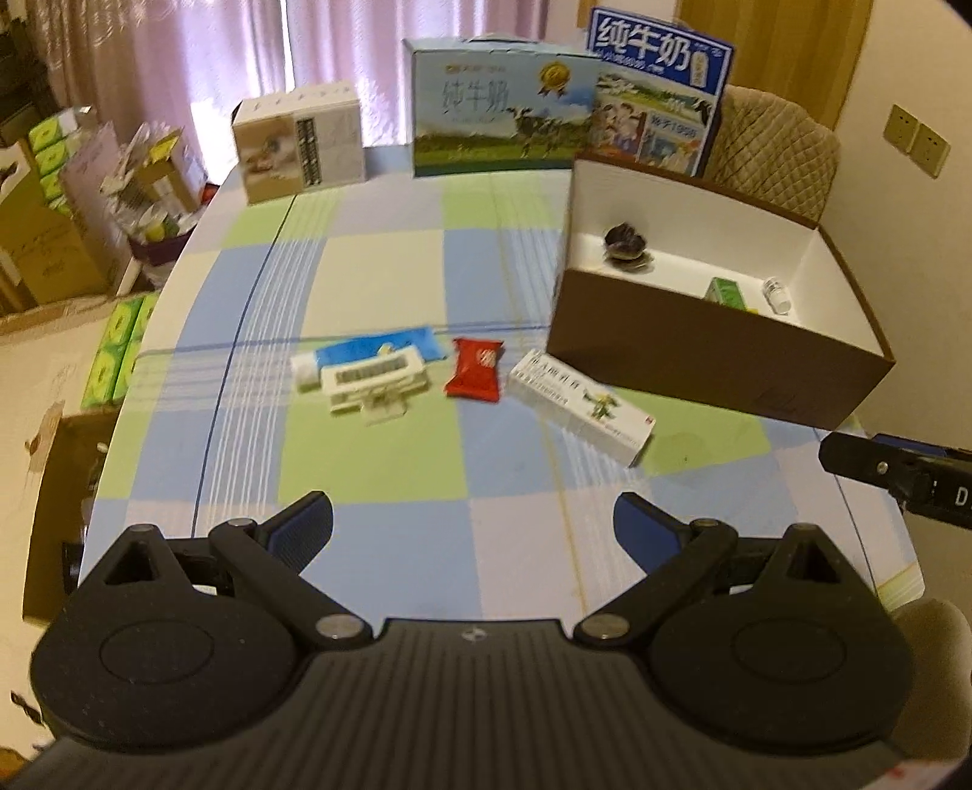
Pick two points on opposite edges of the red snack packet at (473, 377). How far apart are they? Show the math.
True span: about 5.4 cm
Edges: (471, 398), (478, 339)
Span in the image = sqrt((478 - 471)^2 + (398 - 339)^2) = 59 px
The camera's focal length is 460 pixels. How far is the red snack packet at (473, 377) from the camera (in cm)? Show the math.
Depth = focal length * true span / span in the image = 460 * 5.4 / 59 = 42.1 cm
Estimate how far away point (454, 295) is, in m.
0.47
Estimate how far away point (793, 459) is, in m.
0.36
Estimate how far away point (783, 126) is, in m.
0.65
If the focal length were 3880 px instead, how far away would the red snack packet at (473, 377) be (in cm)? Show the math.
Depth = focal length * true span / span in the image = 3880 * 5.4 / 59 = 355.1 cm
